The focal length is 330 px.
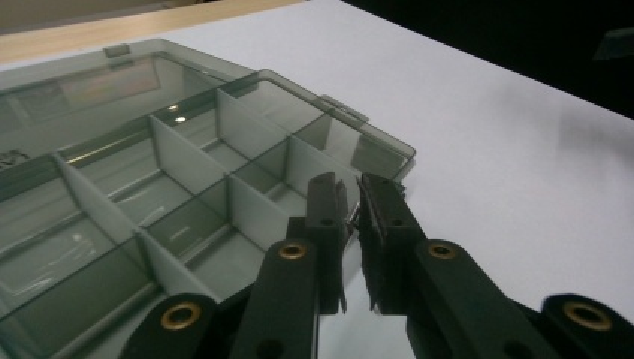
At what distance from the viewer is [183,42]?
0.337 m

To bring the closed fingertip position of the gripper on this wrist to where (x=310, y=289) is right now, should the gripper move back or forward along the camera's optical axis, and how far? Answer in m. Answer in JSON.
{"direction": "back", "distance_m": 0.054}

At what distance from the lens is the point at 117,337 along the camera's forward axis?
13.5 centimetres

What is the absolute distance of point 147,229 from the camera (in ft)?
0.424

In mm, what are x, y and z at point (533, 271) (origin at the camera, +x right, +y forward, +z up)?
(139, 207, -59)

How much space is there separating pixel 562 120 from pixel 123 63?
1.524ft

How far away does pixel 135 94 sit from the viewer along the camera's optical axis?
0.825ft

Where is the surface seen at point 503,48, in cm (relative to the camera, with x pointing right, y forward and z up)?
(34.8, 60.3, 24.5)

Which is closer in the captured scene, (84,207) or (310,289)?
(310,289)

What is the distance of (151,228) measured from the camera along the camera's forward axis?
13.1 cm

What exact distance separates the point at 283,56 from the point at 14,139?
0.801ft

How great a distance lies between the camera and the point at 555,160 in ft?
1.012

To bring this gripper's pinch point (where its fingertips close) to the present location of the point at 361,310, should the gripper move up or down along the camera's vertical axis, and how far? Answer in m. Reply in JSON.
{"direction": "down", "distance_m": 0.060}

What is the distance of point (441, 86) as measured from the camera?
377 mm

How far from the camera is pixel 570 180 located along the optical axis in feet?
0.951

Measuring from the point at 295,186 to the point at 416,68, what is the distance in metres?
0.273

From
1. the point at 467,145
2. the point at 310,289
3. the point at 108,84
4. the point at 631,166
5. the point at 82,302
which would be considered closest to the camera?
the point at 310,289

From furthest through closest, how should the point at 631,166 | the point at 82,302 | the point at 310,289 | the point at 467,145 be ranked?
the point at 631,166
the point at 467,145
the point at 82,302
the point at 310,289

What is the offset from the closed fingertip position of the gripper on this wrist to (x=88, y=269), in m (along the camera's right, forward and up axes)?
(-0.091, 0.001, -0.025)

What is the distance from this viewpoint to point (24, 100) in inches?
8.86

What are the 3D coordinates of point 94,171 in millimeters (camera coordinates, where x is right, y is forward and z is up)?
(-127, 183, 5)

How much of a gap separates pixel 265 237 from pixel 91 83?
202 millimetres

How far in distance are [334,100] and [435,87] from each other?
18.6 centimetres

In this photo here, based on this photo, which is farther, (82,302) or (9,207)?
(9,207)

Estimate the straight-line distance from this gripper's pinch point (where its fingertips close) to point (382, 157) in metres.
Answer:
0.112

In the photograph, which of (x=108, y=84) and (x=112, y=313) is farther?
(x=108, y=84)

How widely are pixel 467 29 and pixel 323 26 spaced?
13.55 inches
